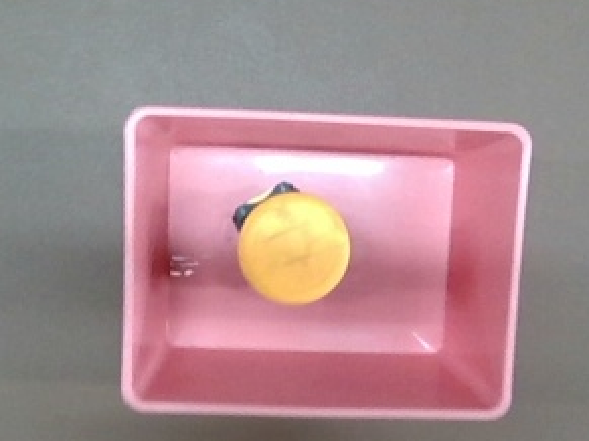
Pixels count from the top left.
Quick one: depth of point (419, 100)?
~352 mm

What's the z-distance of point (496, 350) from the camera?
~299 mm

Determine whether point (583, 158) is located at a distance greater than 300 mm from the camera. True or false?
true

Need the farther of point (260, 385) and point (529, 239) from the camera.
point (529, 239)

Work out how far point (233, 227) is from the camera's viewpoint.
~346 mm

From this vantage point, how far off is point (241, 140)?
~326 mm

